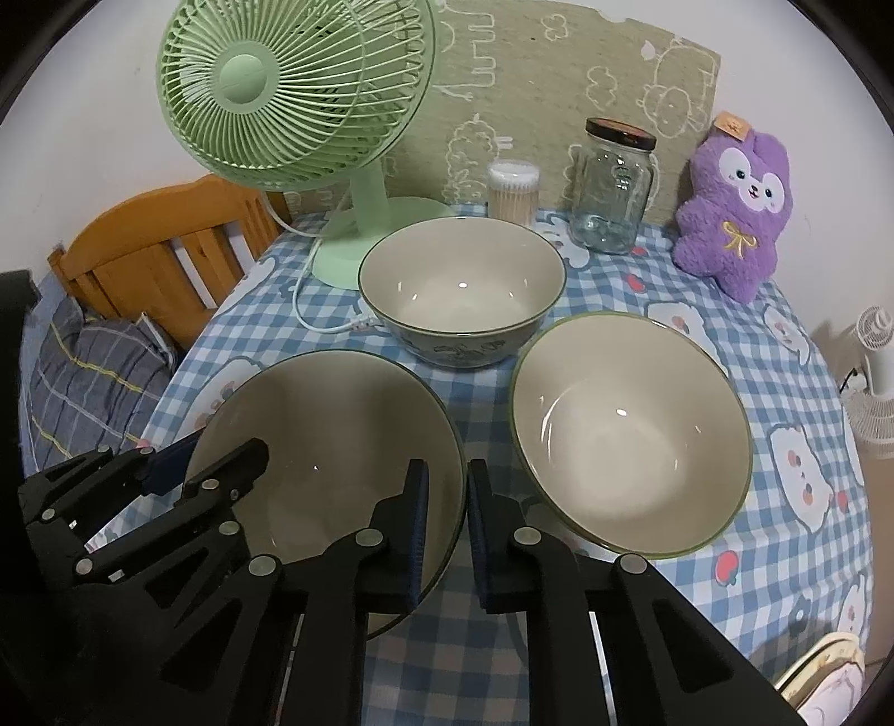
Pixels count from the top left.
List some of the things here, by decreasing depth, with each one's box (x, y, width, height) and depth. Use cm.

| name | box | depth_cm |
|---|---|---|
| toothpick container | [488, 160, 52, 69] | 29.8 |
| glass jar | [570, 118, 87, 136] | 24.5 |

